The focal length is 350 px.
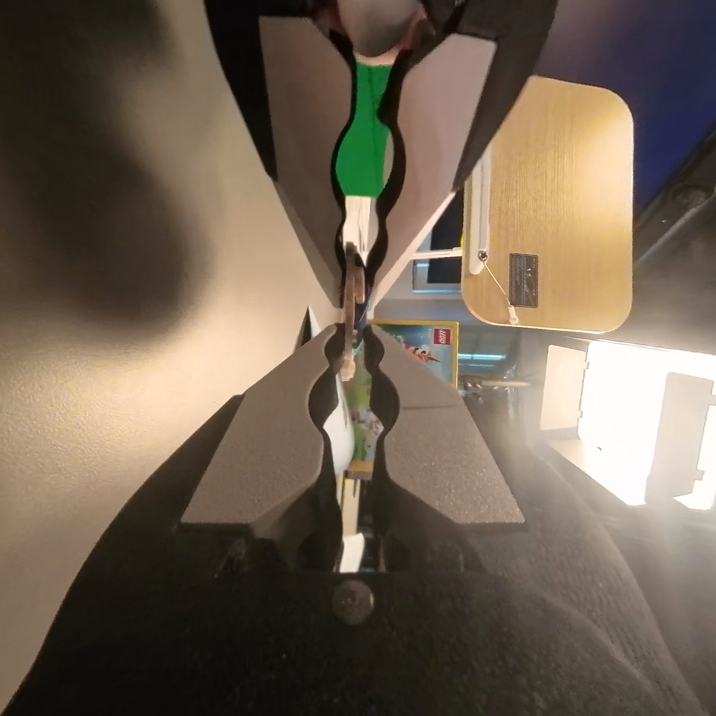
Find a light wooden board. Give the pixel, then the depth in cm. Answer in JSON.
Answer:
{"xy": [556, 210], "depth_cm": 46.8}

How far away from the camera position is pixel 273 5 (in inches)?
3.57

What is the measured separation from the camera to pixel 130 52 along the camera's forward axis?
10.8cm

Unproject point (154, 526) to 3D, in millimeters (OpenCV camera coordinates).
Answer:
(-38, 31, 64)

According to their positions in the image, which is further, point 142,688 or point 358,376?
point 358,376

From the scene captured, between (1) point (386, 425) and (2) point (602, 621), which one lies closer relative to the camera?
(2) point (602, 621)

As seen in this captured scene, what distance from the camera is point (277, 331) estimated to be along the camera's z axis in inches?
9.13

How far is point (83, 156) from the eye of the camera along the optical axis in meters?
0.094

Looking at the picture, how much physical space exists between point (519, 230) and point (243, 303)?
40.9 cm

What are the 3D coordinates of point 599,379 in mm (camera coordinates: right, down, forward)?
(454, 40, 659)

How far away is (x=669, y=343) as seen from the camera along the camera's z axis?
322.0 cm

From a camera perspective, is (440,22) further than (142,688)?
Yes

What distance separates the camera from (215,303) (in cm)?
15.9

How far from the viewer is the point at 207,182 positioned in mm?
150

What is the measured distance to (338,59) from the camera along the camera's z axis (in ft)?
0.324

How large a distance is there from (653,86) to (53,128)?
1.718 metres

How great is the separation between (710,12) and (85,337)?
5.481ft

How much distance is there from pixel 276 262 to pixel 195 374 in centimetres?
10.5
